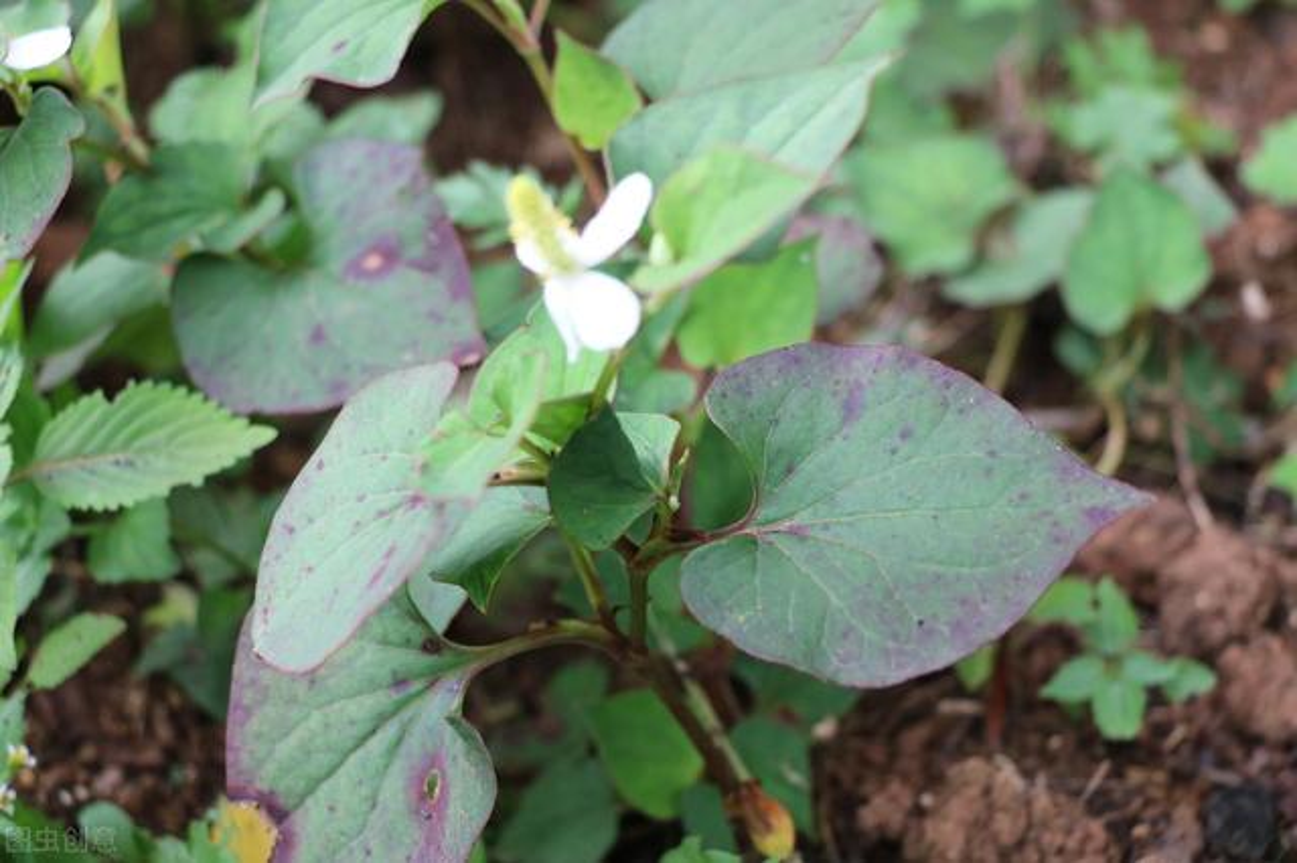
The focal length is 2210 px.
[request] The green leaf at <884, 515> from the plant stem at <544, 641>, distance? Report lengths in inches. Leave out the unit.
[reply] 2
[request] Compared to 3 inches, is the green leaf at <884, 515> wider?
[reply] No.
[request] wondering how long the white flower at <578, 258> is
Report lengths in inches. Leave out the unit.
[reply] 1
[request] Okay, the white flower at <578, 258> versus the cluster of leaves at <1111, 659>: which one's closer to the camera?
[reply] white flower
